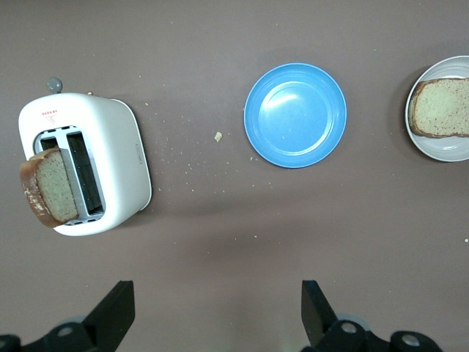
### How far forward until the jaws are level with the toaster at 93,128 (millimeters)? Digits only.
269

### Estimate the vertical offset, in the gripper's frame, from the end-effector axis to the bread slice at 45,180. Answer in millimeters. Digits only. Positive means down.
-42

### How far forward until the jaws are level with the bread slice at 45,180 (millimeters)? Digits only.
222

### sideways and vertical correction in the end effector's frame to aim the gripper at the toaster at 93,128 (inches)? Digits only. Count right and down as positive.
(-8.1, -4.5)

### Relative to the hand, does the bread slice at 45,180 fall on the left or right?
left

